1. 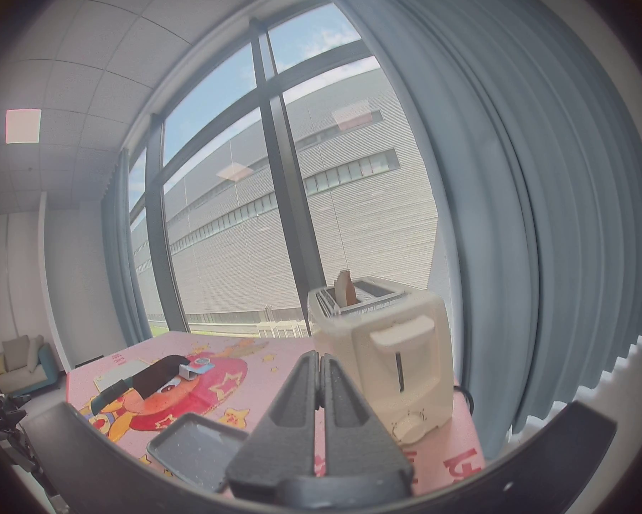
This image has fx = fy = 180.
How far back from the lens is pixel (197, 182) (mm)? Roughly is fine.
1145 mm
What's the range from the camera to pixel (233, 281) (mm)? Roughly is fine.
1104 mm
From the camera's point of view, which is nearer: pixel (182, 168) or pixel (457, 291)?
pixel (457, 291)
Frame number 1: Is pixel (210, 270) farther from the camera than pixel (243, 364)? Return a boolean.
true
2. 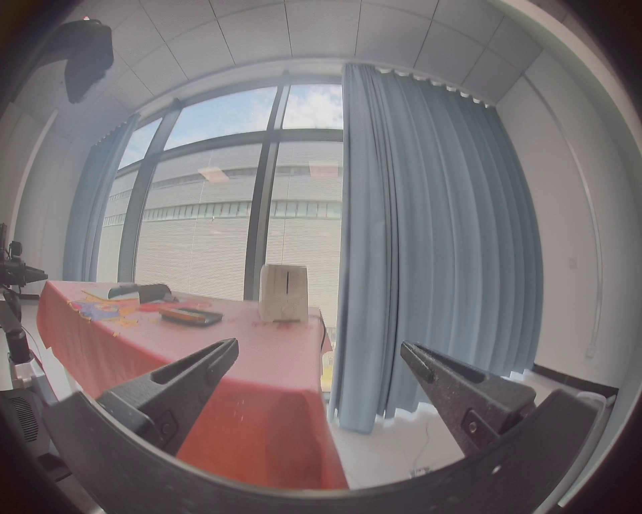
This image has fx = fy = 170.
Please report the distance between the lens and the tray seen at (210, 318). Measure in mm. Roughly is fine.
378 mm
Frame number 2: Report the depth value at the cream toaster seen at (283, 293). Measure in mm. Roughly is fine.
468 mm
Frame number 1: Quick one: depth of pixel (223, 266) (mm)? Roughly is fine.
1126 mm
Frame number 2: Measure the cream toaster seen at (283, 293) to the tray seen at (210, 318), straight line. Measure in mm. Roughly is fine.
202 mm
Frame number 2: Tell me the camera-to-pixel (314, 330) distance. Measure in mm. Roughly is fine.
411 mm
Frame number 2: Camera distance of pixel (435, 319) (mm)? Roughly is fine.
900 mm
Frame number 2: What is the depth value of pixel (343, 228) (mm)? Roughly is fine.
954 mm
